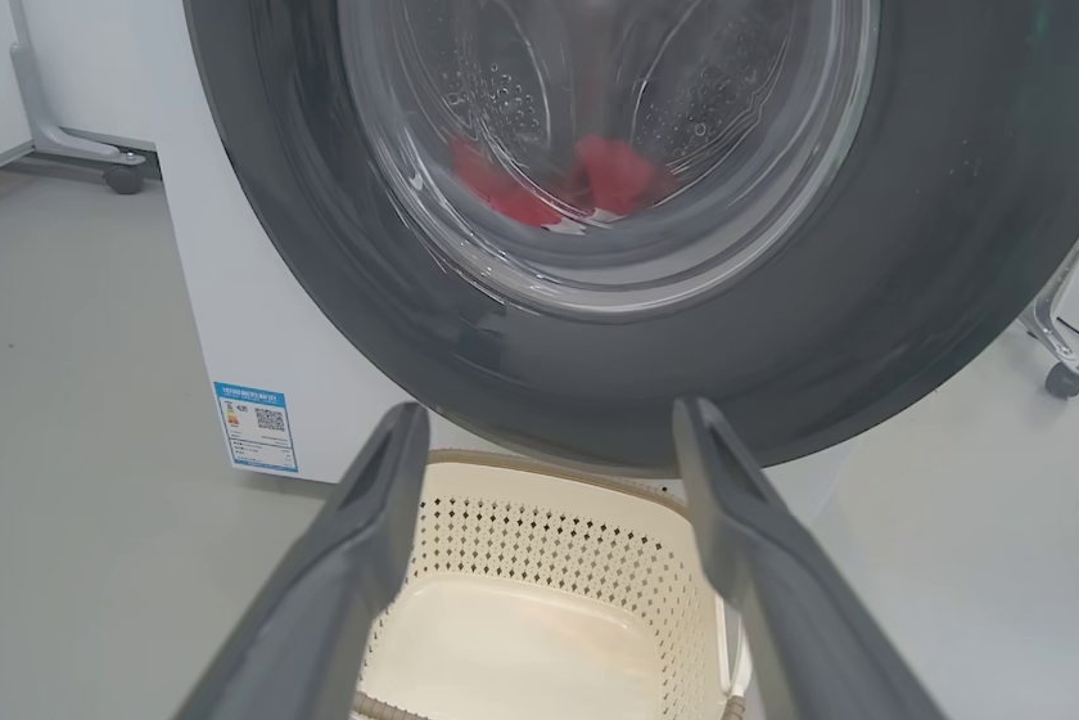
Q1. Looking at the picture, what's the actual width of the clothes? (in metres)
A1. 0.051

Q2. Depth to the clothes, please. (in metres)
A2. 0.487

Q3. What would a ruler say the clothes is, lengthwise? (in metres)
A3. 0.073

